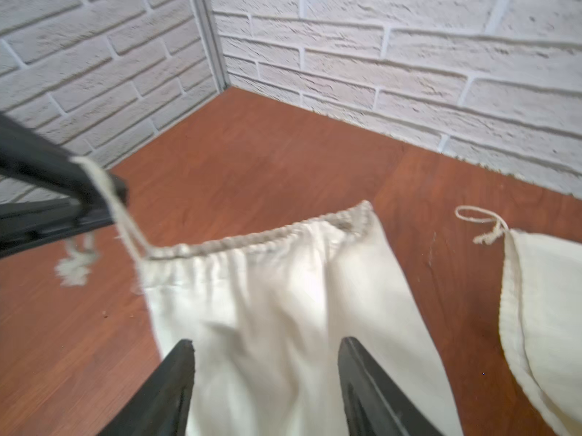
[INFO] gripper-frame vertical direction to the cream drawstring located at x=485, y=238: Down.
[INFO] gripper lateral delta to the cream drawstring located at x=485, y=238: Right 28.7 centimetres.
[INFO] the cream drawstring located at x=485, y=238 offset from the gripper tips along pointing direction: 22.0 centimetres.
